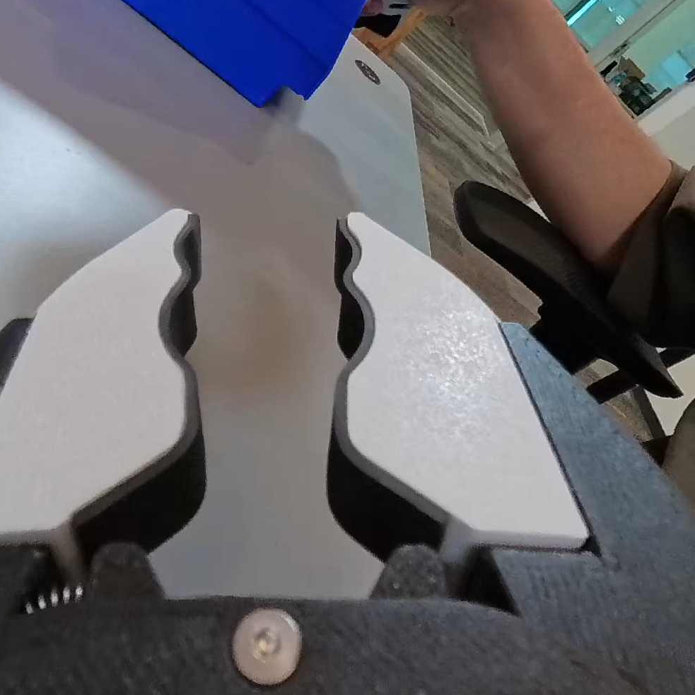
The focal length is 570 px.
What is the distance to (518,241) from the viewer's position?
39.6 centimetres

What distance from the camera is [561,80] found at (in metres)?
0.39

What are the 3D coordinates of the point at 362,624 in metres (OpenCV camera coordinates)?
(0.001, 0.024, 0.057)

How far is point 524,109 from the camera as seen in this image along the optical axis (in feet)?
1.33

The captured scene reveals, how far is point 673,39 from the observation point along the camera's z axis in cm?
404.9

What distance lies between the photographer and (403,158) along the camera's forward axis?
1.567 ft

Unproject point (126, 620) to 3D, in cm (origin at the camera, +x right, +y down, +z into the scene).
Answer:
(-2.0, 2.4, 5.4)

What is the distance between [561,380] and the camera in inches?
3.50

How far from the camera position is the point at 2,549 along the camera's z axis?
0.06 metres

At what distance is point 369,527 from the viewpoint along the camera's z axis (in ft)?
0.26

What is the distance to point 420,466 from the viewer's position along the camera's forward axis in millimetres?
75
